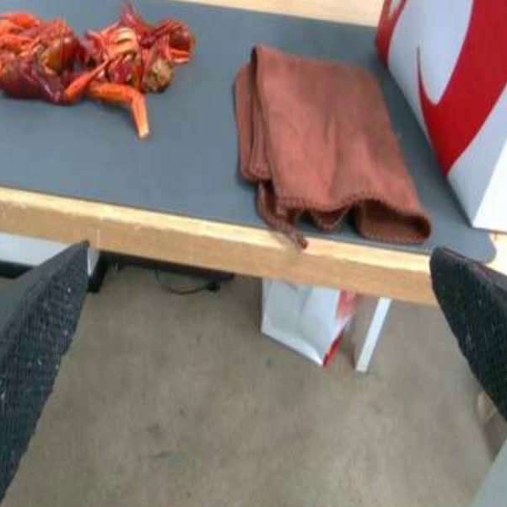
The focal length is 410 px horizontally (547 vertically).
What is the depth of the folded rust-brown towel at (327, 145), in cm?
33.4
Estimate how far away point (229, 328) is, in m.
1.165
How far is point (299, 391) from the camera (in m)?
1.054
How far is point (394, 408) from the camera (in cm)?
104.1
